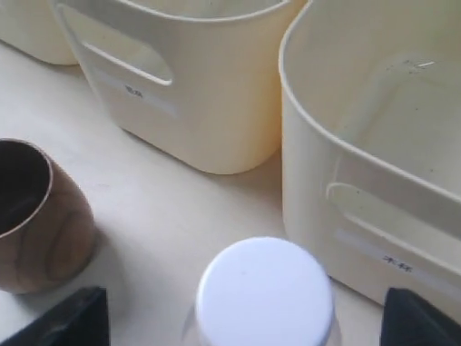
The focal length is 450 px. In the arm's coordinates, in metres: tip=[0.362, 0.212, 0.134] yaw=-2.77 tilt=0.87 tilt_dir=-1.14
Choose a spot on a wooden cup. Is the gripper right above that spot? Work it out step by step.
Wooden cup: pixel (28, 229)
Where the gripper would land: (248, 318)
Gap right in the image ≈ -0.115 m
Gap up in the image ≈ 0.067 m
Image right, in the arm's axes = (cos(yaw), sin(yaw)) = (cos(-2.77), sin(-2.77)) = (-0.932, -0.363)
Image up, in the arm's axes = (-sin(yaw), cos(yaw)) = (0.363, -0.932)
Move = gap right * image right + gap up * image up = -0.115 * (-0.932, -0.363) + 0.067 * (0.363, -0.932) = (0.132, -0.021) m
Target = tip + move = (0.362, 0.212) + (0.132, -0.021) = (0.494, 0.191) m
Distance to move = sqrt(0.132^2 + (-0.021)^2) = 0.134 m
Lined up (within 0.02 m)? 0.134 >= 0.02, so no
